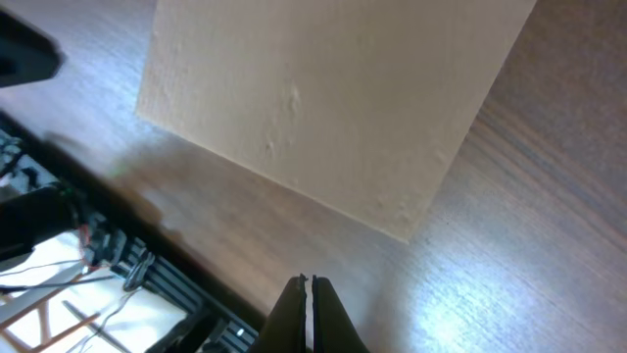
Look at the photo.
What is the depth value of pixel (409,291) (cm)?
Roughly 32.6 cm from the viewpoint.

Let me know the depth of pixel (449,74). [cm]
15.9 cm.

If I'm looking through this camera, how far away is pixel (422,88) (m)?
0.164 m, roughly.

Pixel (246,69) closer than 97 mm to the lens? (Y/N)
N

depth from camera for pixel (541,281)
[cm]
Its depth is about 28.1 cm.

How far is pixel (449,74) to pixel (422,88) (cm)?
roughly 1.4 cm

